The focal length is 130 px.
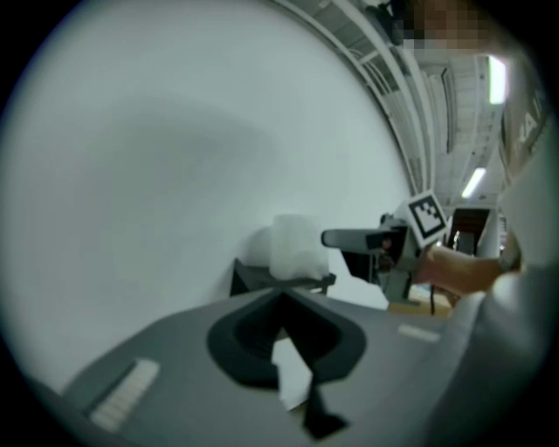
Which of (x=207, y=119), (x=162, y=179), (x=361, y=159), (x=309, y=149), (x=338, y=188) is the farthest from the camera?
(x=361, y=159)

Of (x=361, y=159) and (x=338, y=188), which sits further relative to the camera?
(x=361, y=159)

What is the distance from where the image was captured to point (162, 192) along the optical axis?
0.16 m

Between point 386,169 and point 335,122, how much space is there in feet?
2.25

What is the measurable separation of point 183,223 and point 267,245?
6.17 inches

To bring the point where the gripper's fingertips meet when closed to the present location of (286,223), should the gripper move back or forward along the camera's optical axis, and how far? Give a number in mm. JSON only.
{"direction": "forward", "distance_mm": 92}

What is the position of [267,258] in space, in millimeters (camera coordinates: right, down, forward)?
(-25, 73, 262)

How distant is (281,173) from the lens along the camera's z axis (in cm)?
27.6

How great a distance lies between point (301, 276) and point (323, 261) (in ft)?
0.15

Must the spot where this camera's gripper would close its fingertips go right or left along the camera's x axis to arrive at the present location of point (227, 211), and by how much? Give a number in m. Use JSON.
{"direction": "left", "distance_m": 0.098}

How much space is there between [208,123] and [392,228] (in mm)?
344

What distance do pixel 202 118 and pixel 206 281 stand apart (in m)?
0.29

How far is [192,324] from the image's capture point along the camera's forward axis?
4.8 cm

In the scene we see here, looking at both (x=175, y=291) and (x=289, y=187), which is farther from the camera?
(x=289, y=187)

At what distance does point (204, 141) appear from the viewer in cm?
18.7

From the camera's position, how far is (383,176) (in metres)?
0.72

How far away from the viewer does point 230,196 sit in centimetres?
21.9

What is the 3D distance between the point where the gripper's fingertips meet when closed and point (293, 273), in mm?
85

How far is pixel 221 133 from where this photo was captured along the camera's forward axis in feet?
0.66

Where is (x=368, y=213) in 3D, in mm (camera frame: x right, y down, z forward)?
(412, -46, 548)

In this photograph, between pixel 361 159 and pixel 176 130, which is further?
pixel 361 159

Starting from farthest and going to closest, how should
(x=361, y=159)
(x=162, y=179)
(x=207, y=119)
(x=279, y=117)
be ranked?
1. (x=361, y=159)
2. (x=279, y=117)
3. (x=207, y=119)
4. (x=162, y=179)

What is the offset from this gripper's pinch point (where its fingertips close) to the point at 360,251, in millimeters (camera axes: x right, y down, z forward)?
(96, -16, 44)

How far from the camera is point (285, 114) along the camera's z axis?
274 mm

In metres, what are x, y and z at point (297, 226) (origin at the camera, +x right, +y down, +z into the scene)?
(0.026, 0.005, 0.198)

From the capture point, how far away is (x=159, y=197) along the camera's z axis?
156mm

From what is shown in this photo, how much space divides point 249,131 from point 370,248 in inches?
11.46
